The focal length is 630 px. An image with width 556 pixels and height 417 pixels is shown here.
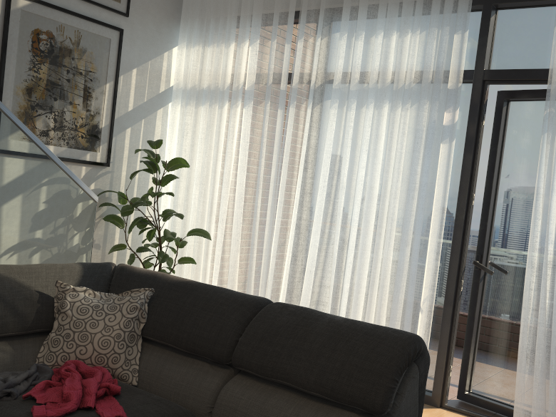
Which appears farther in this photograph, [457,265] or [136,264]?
[136,264]

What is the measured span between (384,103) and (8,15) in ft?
7.70

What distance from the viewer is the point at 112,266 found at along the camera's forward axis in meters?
3.03

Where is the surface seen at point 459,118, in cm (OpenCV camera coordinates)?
(112, -55, 389)

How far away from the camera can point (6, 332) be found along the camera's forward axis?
2.42 meters

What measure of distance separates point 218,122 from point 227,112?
5.4 inches

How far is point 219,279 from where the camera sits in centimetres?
459

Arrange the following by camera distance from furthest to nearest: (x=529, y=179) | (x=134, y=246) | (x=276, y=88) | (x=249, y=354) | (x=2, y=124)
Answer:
(x=134, y=246), (x=276, y=88), (x=529, y=179), (x=2, y=124), (x=249, y=354)

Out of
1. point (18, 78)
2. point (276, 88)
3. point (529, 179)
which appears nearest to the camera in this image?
point (529, 179)

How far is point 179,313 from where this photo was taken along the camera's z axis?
2561 mm

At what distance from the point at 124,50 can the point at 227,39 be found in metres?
0.75

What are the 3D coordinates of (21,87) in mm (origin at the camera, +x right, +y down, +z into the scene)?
(-1606, -756, 4033)

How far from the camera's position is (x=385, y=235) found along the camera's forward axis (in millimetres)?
3798

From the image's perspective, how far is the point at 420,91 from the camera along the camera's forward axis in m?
3.73

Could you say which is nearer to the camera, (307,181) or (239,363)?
(239,363)

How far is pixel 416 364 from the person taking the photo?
2.12 meters

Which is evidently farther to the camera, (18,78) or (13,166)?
(18,78)

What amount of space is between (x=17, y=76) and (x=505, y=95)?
3.02 m

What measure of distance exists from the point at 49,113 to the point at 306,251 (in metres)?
1.92

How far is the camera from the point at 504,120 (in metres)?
3.89

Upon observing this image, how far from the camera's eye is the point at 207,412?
7.53 ft

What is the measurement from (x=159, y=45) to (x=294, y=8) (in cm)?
119

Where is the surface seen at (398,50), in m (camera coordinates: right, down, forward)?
(0.72, -0.95, 3.81)
